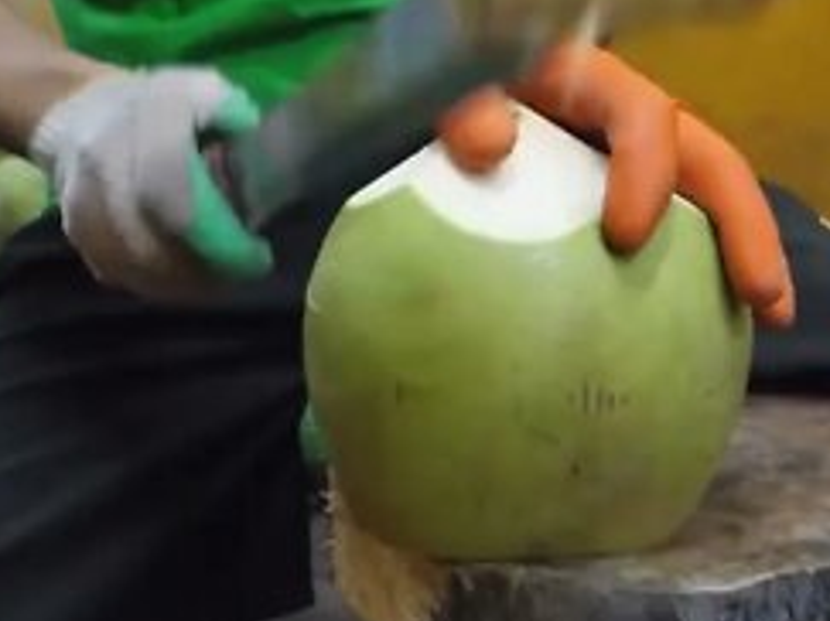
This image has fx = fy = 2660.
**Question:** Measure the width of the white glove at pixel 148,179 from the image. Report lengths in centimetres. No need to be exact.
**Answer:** Probably around 9 cm.

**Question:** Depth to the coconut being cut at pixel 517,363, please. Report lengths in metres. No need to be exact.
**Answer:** That's 1.08 m.

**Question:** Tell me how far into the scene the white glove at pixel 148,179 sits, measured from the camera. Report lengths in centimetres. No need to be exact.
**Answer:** The depth is 106 cm.

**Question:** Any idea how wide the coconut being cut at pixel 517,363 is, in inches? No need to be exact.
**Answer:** 7 in wide.

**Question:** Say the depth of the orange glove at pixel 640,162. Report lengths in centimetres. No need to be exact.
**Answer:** Roughly 109 cm from the viewpoint.

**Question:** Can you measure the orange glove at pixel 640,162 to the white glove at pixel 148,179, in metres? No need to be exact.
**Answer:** 0.20 m

